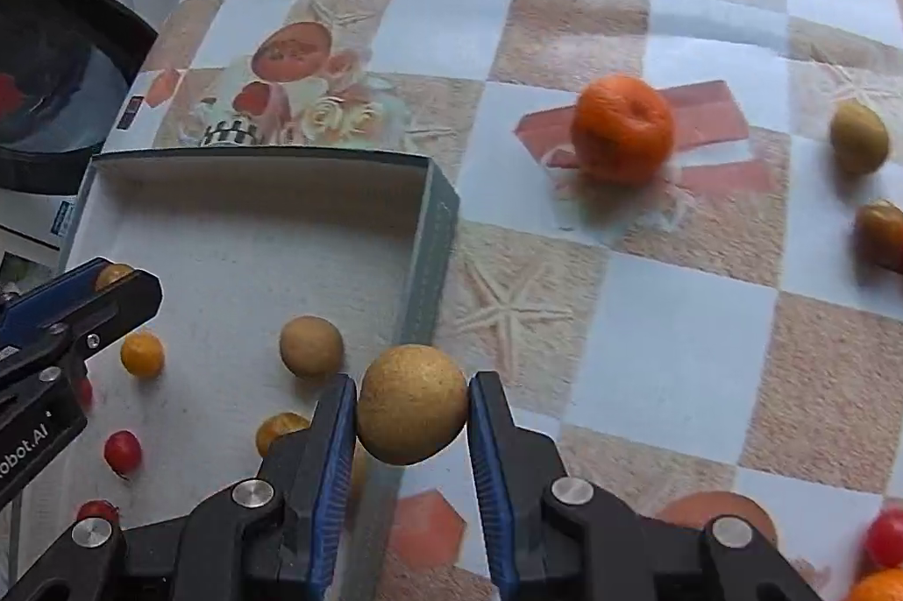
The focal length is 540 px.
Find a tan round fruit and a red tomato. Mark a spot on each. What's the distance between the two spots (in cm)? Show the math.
Tan round fruit: pixel (414, 406), depth ≈ 10.7 cm
Red tomato: pixel (122, 446), depth ≈ 22.1 cm
Gap in the image plane ≈ 15.1 cm
Depth gap = 22.1 - 10.7 = 11.4 cm
Straight-line distance = √(gap in the image plane² + depth gap²) = √(15.1² + 11.4²) = 18.9 cm
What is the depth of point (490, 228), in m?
0.21
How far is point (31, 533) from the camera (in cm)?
22.9
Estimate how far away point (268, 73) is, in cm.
27.8
